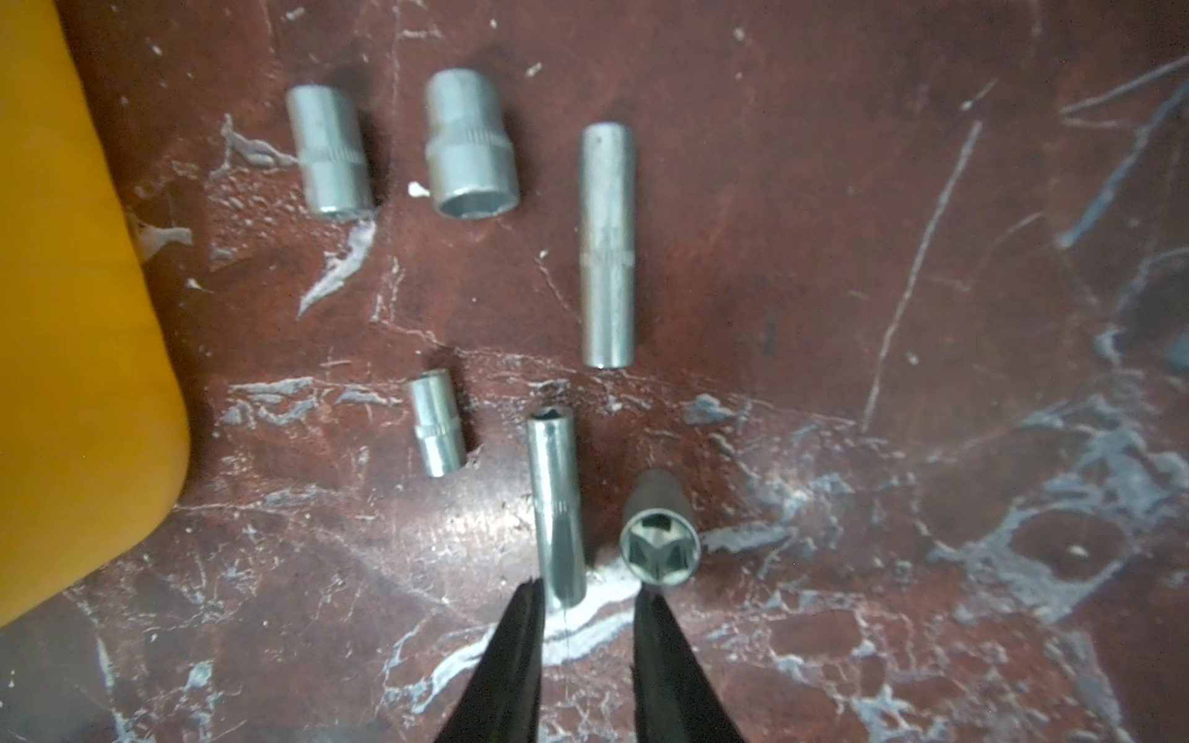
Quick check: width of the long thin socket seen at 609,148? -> 11 millimeters.
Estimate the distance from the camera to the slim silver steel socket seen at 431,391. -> 103 millimeters.
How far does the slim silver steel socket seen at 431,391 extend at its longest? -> 24 millimeters.
